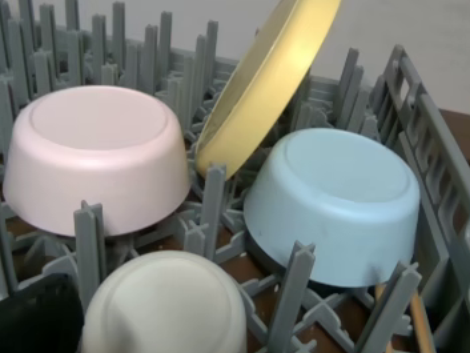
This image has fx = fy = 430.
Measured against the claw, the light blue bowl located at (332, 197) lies right.
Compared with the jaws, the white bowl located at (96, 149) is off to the left.
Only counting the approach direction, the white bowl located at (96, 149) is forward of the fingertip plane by 6 in.
